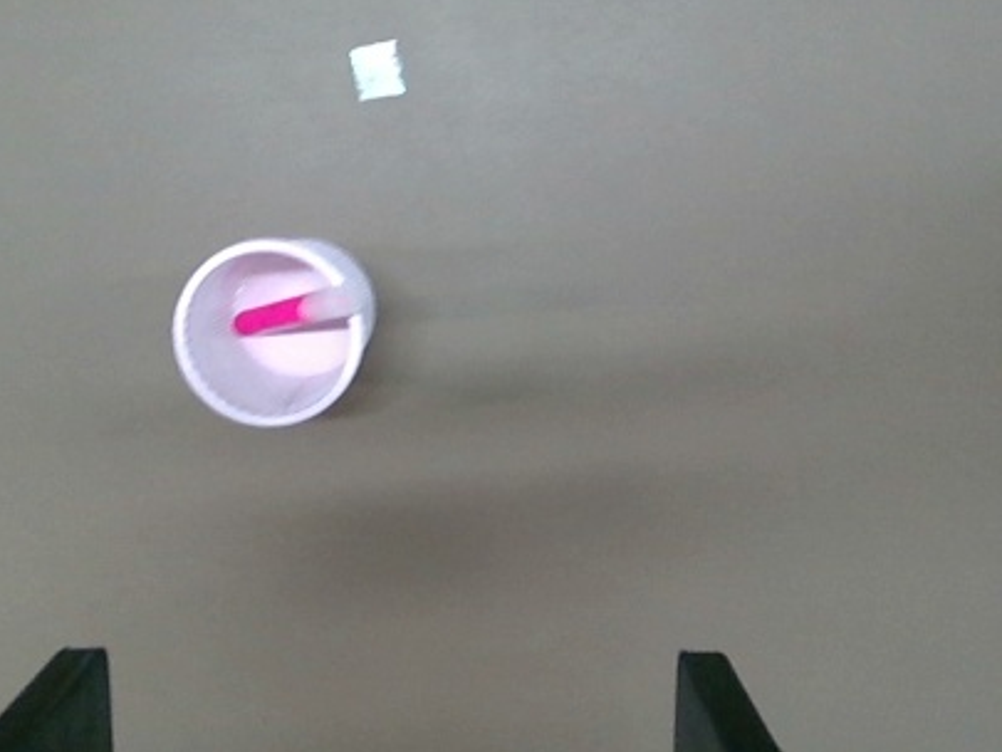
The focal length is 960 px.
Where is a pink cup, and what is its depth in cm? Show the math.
Location: (253, 392)
Edge pixels: (171, 332), (372, 332)
Span in pixels = 372 - 171 = 201 px
Actual span ≈ 10.0 cm
Depth = focal length × actual span / span in pixels = 960 × 10.0 / 201 = 47.8 cm
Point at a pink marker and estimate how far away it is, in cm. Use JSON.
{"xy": [280, 312], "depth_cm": 52.3}
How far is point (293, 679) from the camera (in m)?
0.589
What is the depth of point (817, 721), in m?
0.591
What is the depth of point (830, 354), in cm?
55.5
